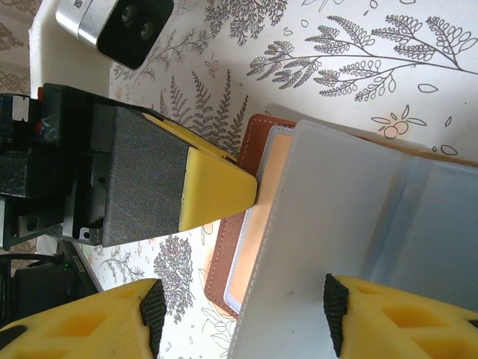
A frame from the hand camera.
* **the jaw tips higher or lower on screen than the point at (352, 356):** Higher.
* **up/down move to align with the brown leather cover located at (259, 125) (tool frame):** Up by 3 centimeters.
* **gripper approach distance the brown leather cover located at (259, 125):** 8 centimeters.
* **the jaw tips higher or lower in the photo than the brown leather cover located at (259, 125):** Lower.
